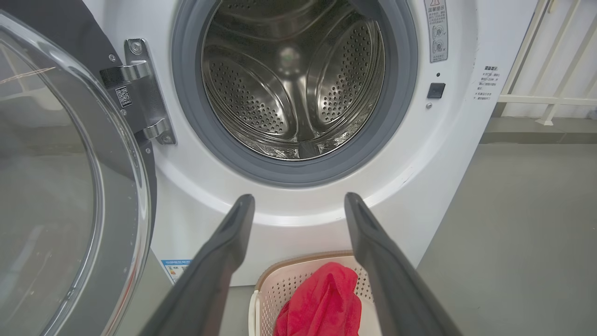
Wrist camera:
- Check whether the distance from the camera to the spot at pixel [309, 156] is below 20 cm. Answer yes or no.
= No
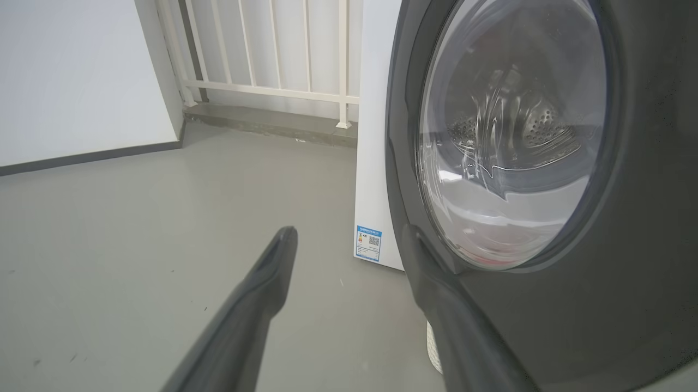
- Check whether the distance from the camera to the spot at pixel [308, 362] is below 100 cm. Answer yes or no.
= Yes
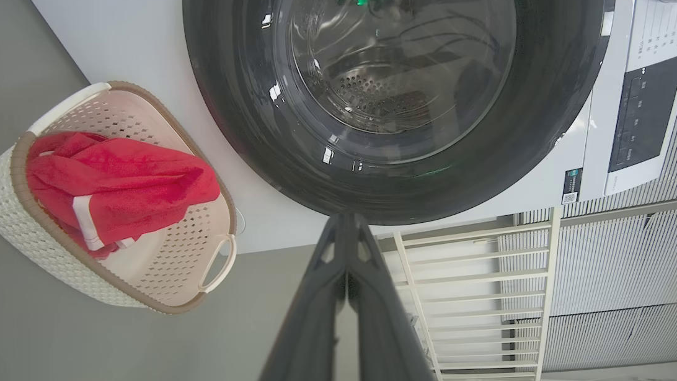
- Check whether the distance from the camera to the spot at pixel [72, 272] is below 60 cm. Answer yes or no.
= Yes
